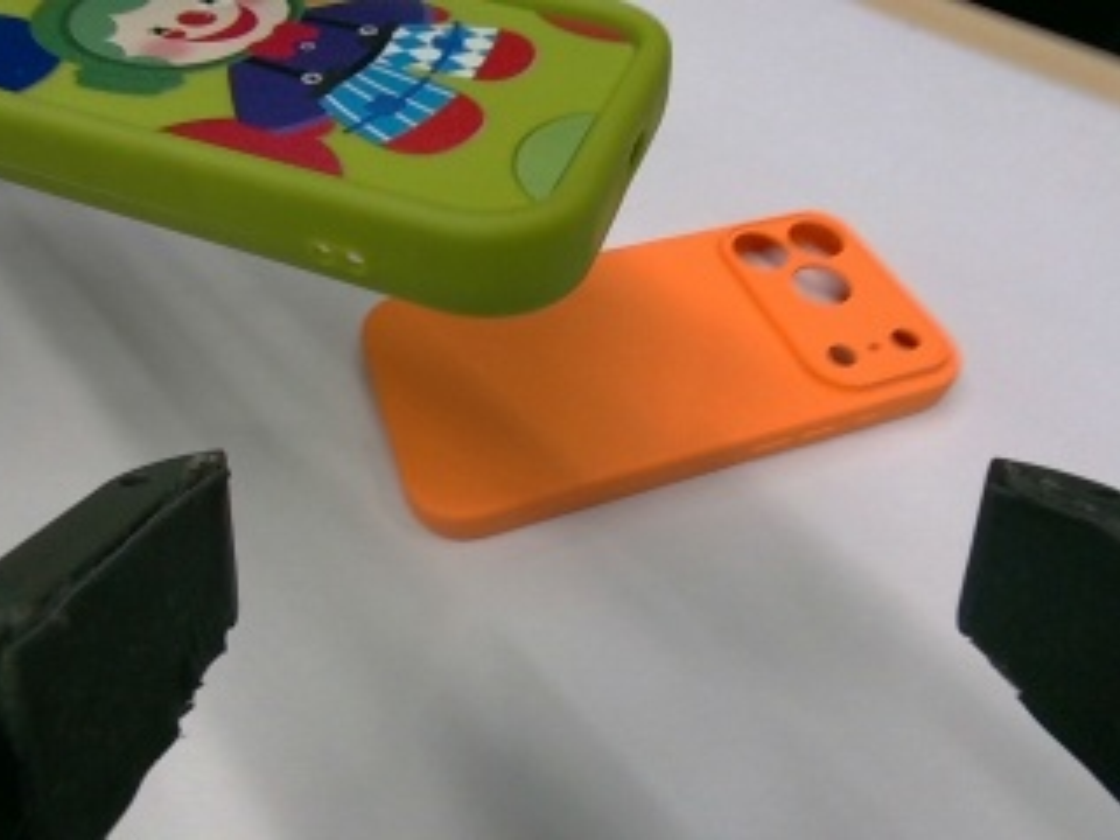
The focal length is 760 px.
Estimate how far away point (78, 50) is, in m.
0.112
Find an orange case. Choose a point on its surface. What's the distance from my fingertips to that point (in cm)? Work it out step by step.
Where the fingertips would meet: pixel (581, 464), depth ≈ 11.2 cm
Orange case: pixel (656, 376), depth ≈ 19.5 cm
Forward = object depth - fingertip depth = 19.5 - 11.2 = 8.3 cm
Right of the fingertips ≈ 2.6 cm
Down from the fingertips ≈ -1.8 cm
Distance = sqrt(forward^2 + right^2 + down^2) = sqrt(8.3^2 + 2.6^2 + (-1.8)^2) = 8.9 cm
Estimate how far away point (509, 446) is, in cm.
18.1
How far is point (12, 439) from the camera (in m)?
0.193
